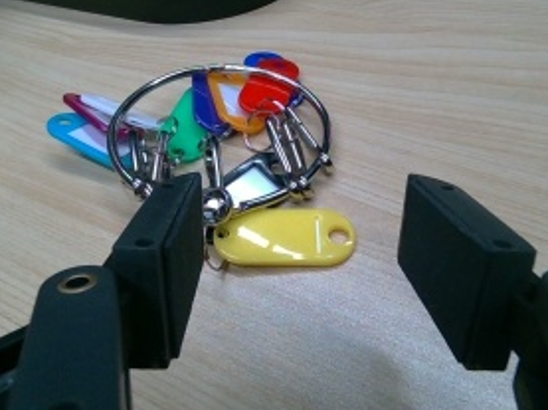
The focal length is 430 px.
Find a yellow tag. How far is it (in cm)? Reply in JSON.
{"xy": [270, 236], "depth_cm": 14.4}
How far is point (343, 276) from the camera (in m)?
0.138
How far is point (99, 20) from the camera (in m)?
0.278
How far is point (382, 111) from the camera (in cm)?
19.0
